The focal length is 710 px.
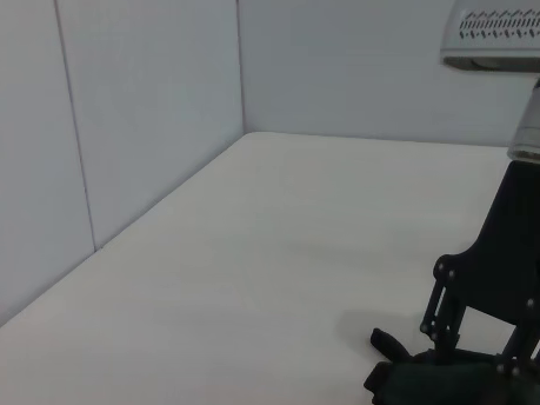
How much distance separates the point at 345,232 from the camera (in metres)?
0.722

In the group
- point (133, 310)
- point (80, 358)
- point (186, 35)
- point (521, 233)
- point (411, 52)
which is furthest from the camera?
point (411, 52)

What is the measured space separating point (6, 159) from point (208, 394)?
248mm

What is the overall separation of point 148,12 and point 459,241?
387mm

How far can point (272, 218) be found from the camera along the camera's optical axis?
29.91 inches

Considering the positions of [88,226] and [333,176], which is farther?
[333,176]

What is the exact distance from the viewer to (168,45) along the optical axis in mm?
787

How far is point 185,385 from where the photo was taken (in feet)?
1.651

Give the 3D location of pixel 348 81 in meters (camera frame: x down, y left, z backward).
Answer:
(-0.158, -0.102, -0.951)

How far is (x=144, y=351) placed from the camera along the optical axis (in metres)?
0.542

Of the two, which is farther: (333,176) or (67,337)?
(333,176)

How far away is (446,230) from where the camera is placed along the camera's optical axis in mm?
721

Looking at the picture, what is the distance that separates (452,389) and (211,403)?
15.9cm

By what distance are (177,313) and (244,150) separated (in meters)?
0.406

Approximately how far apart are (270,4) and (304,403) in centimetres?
60.1

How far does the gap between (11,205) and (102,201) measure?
0.133 metres

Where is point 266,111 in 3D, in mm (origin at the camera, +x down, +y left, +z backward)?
(-128, 5, -1006)

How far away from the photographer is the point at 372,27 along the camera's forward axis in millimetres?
911

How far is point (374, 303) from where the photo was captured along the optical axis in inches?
23.59

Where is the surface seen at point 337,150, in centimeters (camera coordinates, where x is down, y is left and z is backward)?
(-6.9, -8.7, -94.7)

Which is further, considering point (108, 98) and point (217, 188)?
point (217, 188)

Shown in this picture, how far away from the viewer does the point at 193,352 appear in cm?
53.9

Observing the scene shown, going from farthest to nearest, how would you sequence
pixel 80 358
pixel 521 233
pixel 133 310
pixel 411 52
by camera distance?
pixel 411 52 → pixel 133 310 → pixel 80 358 → pixel 521 233
